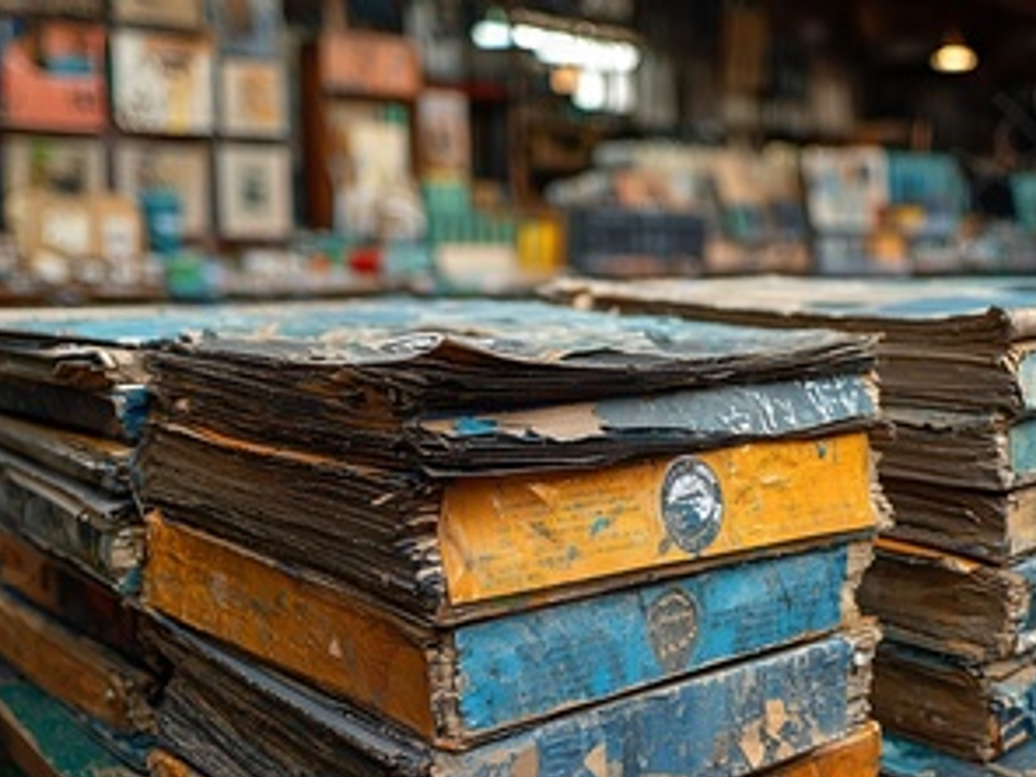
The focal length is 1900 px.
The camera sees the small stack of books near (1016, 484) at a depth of 45 inches.
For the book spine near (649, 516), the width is 2 inches.
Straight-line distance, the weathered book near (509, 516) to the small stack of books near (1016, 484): 15 inches.
